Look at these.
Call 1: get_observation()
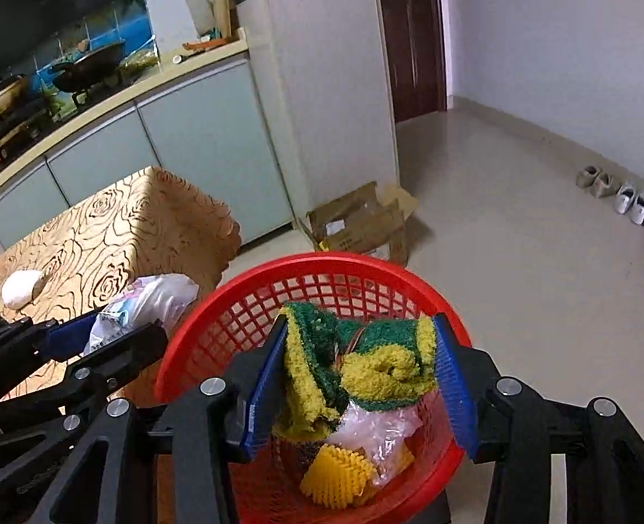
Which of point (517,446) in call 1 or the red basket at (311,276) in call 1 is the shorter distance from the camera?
Point (517,446) in call 1.

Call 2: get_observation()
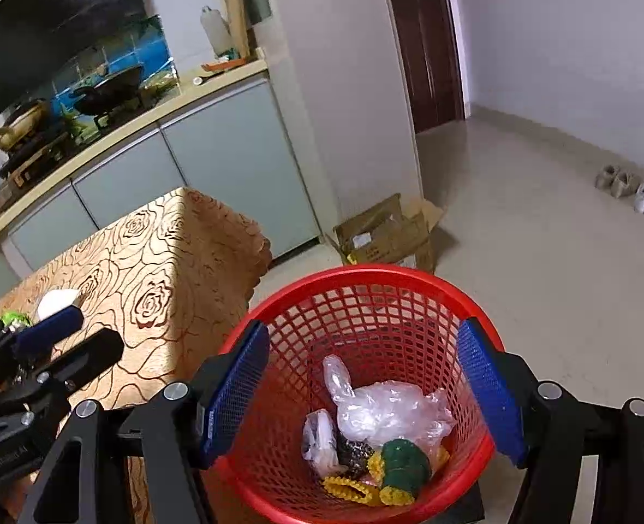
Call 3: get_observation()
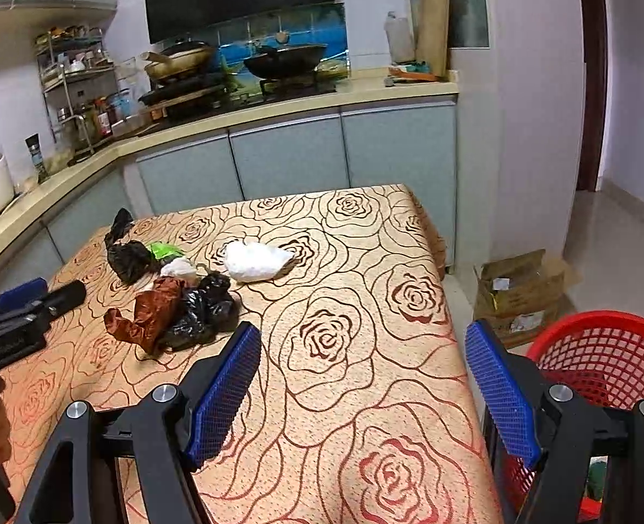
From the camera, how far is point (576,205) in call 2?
111.9 cm.

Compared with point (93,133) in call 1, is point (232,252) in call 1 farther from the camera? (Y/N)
N.

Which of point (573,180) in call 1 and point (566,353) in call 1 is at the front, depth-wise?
Point (566,353) in call 1.

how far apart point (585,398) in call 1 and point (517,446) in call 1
92.3 cm.

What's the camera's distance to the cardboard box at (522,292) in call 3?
85.6 cm.

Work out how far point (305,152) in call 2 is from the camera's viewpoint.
100.2 cm.

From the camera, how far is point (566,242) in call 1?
100.2 cm.

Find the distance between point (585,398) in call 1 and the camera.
62.9 cm.

